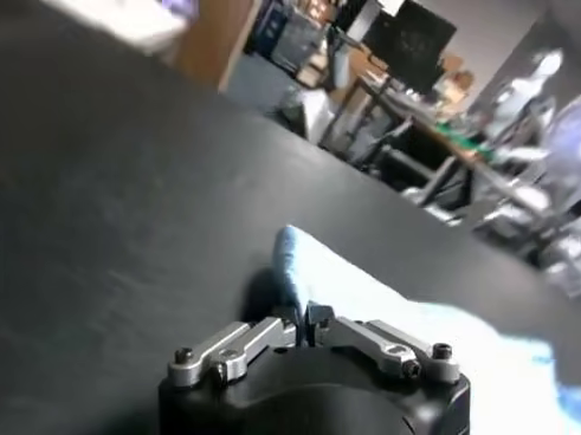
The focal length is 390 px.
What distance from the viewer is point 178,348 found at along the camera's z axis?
0.182m

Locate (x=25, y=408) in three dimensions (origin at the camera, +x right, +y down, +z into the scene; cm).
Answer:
(-9.1, 6.5, 13.0)

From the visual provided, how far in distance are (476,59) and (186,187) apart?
23.793ft

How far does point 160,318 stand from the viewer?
19.0 cm

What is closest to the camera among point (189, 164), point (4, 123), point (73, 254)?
point (73, 254)

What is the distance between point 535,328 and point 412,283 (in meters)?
0.207

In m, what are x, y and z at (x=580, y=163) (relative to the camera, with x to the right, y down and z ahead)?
(1.105, -0.205, 1.493)

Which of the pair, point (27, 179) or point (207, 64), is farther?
point (207, 64)

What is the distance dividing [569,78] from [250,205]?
778.5 cm

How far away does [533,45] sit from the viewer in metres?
6.462

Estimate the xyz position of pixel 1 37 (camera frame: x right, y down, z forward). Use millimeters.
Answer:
(-249, -155, 333)

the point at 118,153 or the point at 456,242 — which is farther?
the point at 456,242

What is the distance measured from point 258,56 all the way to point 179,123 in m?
5.641

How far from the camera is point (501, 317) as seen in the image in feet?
1.433

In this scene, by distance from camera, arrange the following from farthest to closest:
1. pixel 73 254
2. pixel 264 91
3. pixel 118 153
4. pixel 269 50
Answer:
pixel 269 50, pixel 264 91, pixel 118 153, pixel 73 254

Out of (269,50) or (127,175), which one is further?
(269,50)

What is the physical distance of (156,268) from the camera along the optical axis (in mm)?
215

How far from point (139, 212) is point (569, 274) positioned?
187.7 cm

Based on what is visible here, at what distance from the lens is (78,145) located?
0.268 m

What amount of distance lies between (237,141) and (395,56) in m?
1.864

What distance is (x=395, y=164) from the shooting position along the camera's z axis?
3.900 m

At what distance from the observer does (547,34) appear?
249.53 inches

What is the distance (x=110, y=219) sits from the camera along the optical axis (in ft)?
0.745
